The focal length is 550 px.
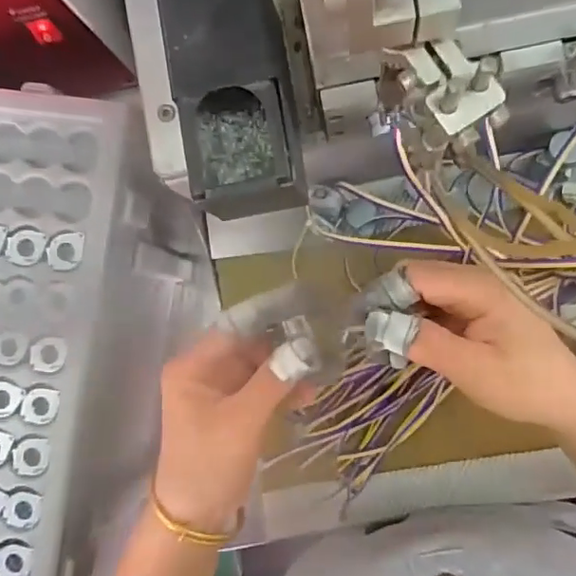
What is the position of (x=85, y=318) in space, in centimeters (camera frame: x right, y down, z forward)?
(-13.7, 2.1, 37.7)

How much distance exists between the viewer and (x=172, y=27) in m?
0.276

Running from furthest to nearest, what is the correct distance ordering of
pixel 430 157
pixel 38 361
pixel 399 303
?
pixel 38 361 → pixel 399 303 → pixel 430 157

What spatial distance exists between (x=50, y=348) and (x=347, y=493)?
243 millimetres

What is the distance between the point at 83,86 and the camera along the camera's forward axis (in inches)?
22.91

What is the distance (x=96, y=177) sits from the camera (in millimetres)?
383

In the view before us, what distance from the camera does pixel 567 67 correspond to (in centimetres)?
26.0

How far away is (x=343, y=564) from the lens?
0.925ft

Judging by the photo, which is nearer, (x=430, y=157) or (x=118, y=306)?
(x=430, y=157)

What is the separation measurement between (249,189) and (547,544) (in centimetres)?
22.5

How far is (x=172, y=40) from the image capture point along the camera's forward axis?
275mm

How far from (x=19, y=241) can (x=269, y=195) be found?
21.9 cm

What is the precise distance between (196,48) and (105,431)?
0.890 feet

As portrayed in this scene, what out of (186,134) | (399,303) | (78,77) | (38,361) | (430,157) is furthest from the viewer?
(78,77)

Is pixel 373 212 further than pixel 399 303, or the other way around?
pixel 373 212

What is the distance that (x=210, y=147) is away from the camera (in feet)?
0.998

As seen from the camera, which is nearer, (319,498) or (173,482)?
(173,482)

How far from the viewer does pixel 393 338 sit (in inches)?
9.64

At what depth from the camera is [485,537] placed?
26.9 centimetres

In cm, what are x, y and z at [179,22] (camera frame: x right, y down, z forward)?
(-5.3, -13.1, 27.3)

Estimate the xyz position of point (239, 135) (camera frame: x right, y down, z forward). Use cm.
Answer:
(-2.8, -9.0, 32.6)

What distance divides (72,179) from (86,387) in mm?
146

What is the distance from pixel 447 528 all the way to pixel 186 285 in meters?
0.326
